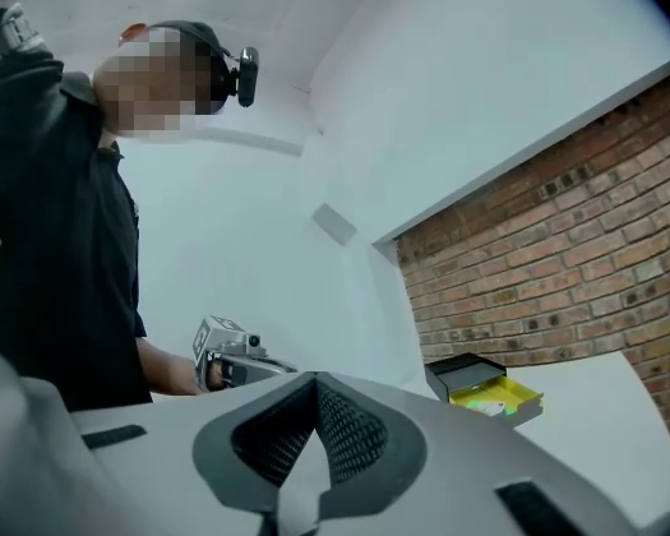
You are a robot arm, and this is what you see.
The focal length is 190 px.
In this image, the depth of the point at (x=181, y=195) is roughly 0.710 m.
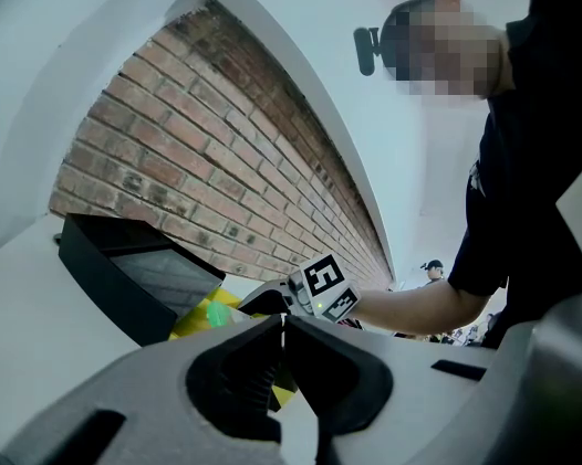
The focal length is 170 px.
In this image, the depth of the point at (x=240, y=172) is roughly 0.490 m.
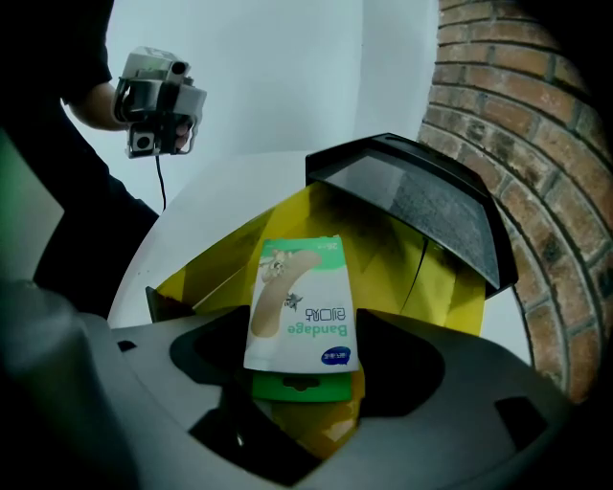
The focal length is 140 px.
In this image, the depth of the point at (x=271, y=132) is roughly 0.331 m.
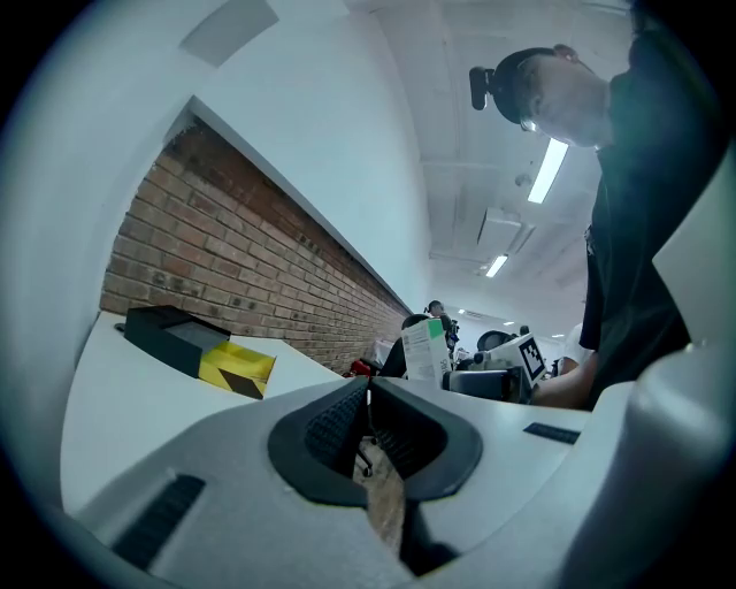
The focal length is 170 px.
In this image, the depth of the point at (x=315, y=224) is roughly 0.957 m.
